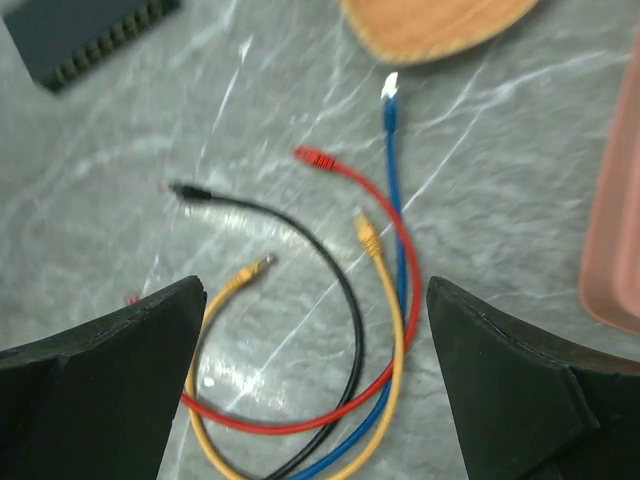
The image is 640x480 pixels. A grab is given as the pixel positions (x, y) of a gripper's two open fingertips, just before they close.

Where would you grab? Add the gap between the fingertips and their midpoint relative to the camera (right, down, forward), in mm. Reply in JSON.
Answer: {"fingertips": [[195, 214], [201, 178]], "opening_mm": 32, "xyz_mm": [-111, -36, 336]}

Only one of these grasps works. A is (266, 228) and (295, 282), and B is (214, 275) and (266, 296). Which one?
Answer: B

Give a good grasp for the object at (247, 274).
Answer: [[225, 272], [248, 301]]

